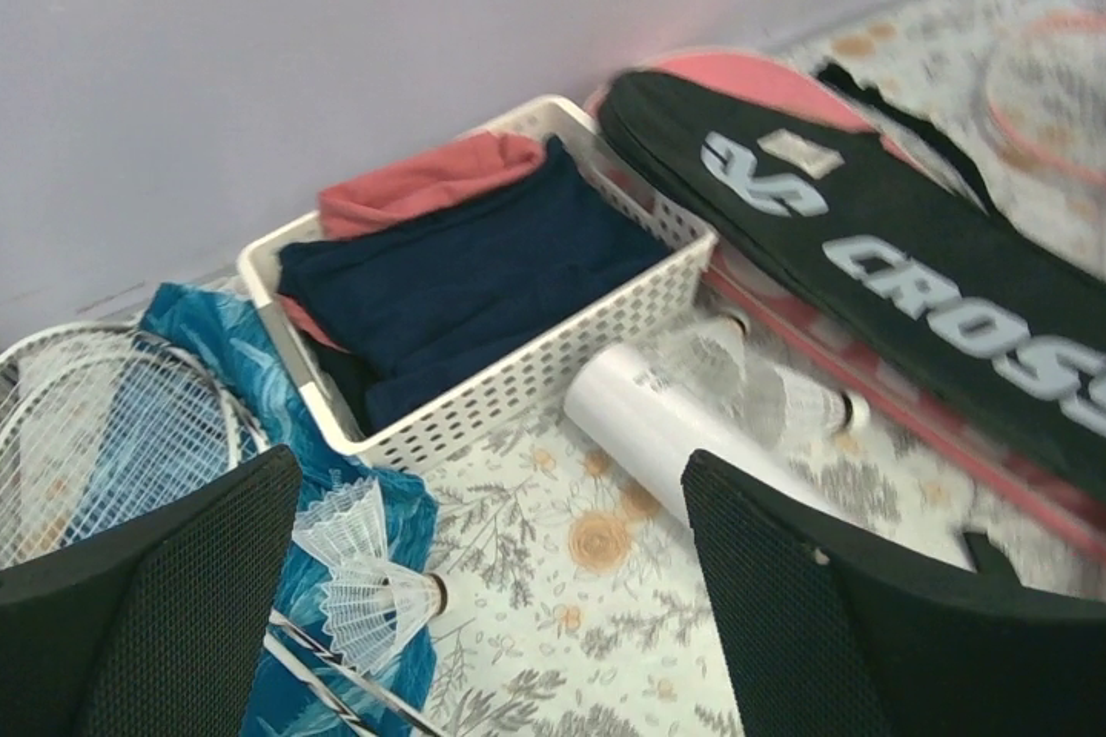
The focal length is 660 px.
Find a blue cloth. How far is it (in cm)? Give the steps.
Location: (433, 292)
Endpoints: (332, 338), (589, 184)
Span in pixels = sqrt((589 - 332)^2 + (338 - 184)^2) = 300 px
Physical span ≈ 23.6 cm
Distance = focal length * physical span / span in pixels = 660 * 23.6 / 300 = 51.9 cm
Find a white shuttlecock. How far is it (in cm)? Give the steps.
Location: (383, 599)
Endpoints: (332, 641), (409, 570)
Span in pixels = sqrt((409 - 332)^2 + (641 - 570)^2) = 105 px
Physical span ≈ 5.9 cm
Distance = focal length * physical span / span in pixels = 660 * 5.9 / 105 = 37.1 cm
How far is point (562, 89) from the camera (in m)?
0.629
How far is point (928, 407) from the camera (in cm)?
42.7
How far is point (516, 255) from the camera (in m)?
0.491
